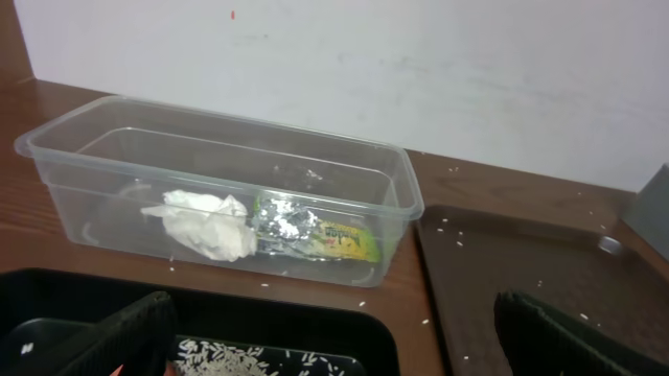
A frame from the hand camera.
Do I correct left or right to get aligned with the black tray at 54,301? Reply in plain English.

From what I can see, left.

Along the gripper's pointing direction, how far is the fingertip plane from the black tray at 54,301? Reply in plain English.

The black tray at 54,301: 4.1 inches.

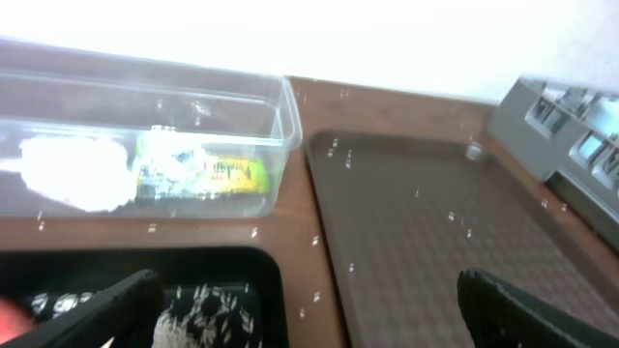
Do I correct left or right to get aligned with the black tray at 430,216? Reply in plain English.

From what I can see, right.

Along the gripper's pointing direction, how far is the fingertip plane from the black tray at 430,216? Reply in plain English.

The black tray at 430,216: 9.2 inches.

